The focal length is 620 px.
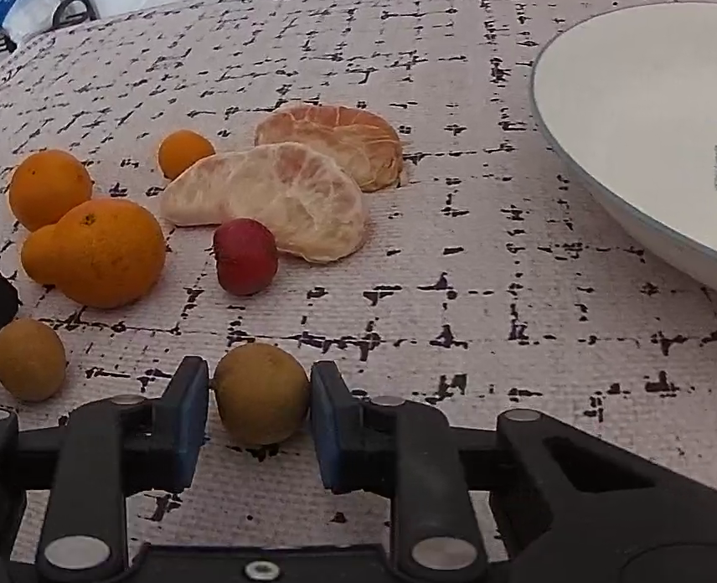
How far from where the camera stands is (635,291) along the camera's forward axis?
0.186 meters

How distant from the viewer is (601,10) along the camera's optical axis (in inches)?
13.22

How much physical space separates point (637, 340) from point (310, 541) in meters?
0.107

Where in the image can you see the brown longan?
(262, 393)

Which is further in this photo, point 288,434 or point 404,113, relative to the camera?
point 404,113

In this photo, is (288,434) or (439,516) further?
(288,434)

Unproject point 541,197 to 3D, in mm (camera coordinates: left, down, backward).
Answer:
(-69, -33, -224)

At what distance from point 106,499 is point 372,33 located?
1.135ft

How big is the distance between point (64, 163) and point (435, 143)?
15.9 centimetres

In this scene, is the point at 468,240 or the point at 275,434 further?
the point at 468,240

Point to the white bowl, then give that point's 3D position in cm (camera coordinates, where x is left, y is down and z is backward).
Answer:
[664,90], at (-13.9, -8.4, -24.5)

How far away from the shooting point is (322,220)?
215 mm

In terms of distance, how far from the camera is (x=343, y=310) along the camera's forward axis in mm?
198

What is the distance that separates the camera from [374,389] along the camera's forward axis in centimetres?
17.3

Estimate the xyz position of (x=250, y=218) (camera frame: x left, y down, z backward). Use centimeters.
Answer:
(3.6, -2.4, -20.7)

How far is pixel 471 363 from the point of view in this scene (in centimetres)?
17.6

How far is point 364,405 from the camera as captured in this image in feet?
0.355

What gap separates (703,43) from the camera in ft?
0.815

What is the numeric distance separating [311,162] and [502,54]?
145 mm
